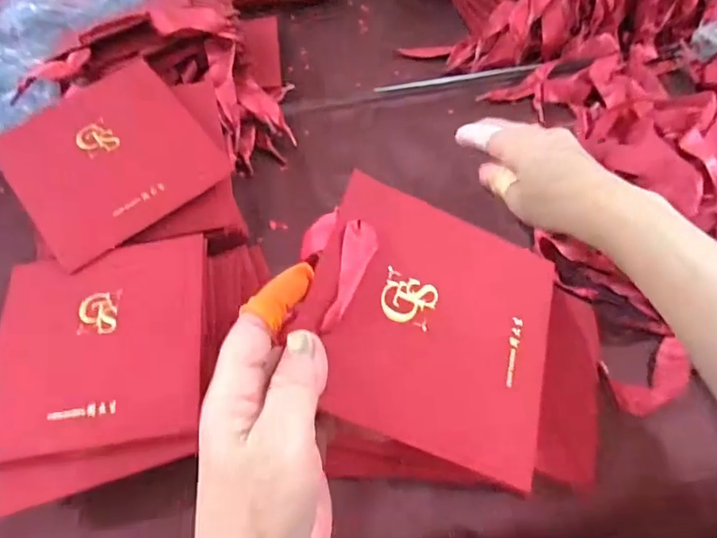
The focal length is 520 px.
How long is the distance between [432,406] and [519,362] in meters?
0.059

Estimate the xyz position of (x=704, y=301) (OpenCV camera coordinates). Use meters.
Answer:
(0.202, 0.019, 0.301)

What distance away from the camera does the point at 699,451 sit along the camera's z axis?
1.131 feet

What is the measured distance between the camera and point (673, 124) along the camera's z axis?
46.9cm

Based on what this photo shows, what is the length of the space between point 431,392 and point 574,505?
0.496 ft

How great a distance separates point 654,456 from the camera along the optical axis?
1.140ft

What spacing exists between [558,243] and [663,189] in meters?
0.086

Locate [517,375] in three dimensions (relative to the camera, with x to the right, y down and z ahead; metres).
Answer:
(0.087, 0.058, 0.282)

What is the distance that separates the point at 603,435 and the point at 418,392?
0.172m

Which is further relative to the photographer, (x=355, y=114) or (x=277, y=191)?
(x=355, y=114)

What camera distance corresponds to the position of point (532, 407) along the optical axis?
10.87 inches

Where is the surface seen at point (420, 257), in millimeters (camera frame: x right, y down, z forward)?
(35, -6, 291)

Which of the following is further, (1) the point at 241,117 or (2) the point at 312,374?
(1) the point at 241,117

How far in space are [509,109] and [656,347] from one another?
280 mm

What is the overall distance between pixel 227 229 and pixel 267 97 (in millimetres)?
179

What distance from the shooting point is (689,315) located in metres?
0.309

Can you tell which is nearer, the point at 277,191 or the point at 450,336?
the point at 450,336

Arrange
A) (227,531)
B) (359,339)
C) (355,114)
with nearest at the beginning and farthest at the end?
(227,531), (359,339), (355,114)

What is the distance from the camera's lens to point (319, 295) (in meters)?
0.264

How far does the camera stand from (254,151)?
0.503 meters

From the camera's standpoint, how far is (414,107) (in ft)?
1.755

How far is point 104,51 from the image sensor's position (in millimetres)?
474

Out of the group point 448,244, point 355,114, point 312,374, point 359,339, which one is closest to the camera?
point 312,374
